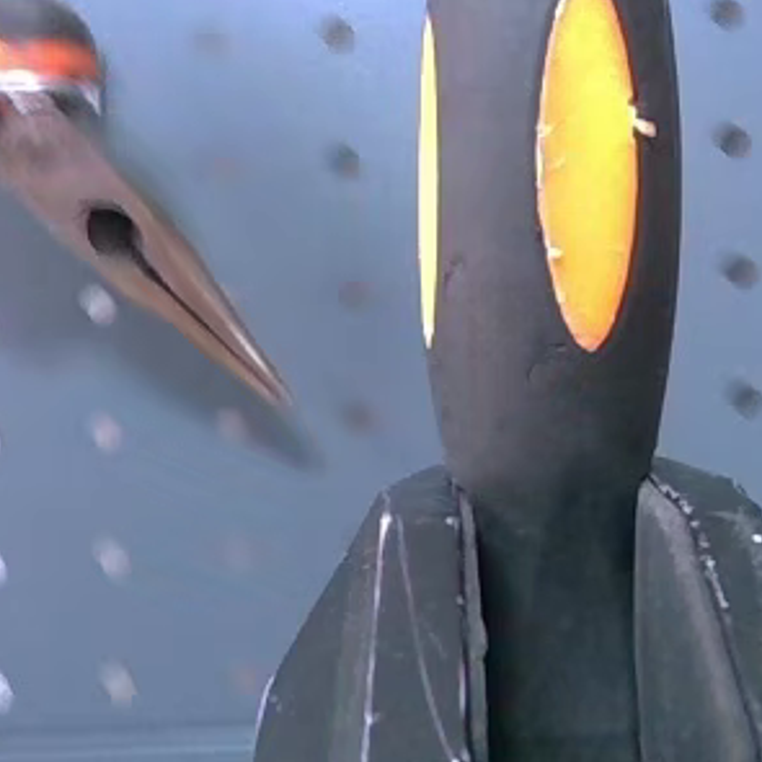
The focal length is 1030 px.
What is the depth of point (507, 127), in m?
0.088
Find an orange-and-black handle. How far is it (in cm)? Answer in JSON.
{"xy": [551, 107], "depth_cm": 8.7}
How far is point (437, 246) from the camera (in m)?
0.093
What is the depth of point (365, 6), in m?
0.204
